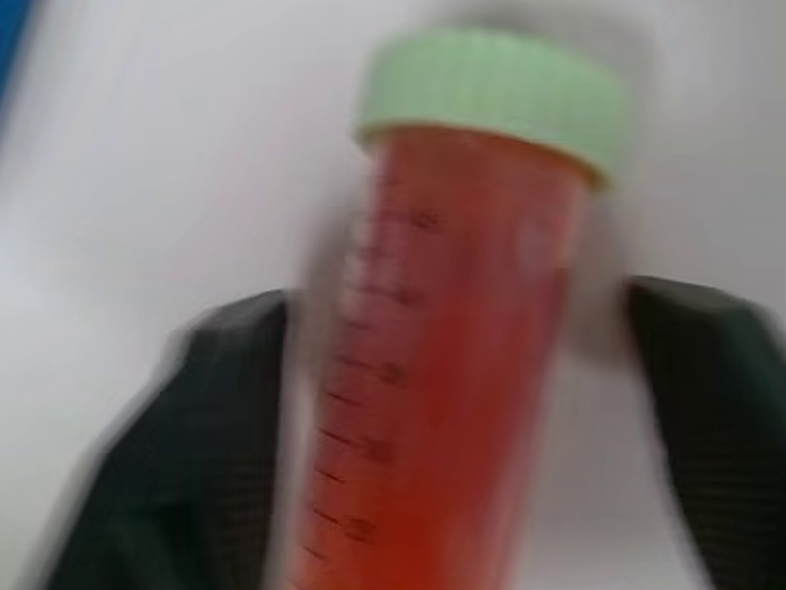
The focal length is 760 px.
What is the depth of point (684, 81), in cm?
10.7
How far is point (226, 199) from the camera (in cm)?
11.7
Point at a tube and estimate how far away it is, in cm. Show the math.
Pixel: (455, 357)
Edge pixels: (332, 307), (556, 348)
Span in pixels = sqrt((556 - 332)^2 + (348 - 307)^2) = 228 px
True span ≈ 2.8 cm
Depth = focal length * true span / span in pixels = 760 * 2.8 / 228 = 9.3 cm
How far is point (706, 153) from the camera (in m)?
0.107
